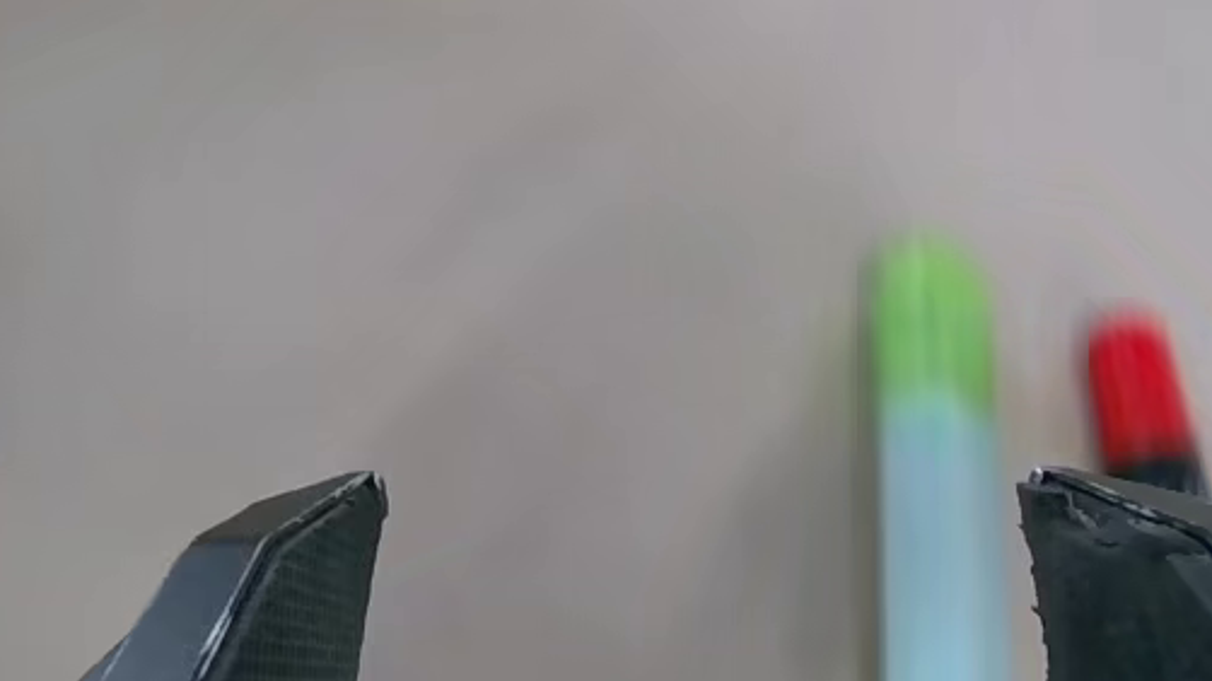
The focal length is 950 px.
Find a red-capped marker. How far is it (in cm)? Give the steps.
Location: (1138, 392)
Edges: (1093, 423), (1186, 399)
Span in the image = √((1186 - 1093)² + (423 - 399)²) = 96 px
Real span ≈ 1.9 cm
Depth = focal length × real span / span in the image = 950 × 1.9 / 96 = 18.8 cm
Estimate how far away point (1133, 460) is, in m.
0.189
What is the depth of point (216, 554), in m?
0.073
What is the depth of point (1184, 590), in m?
0.069
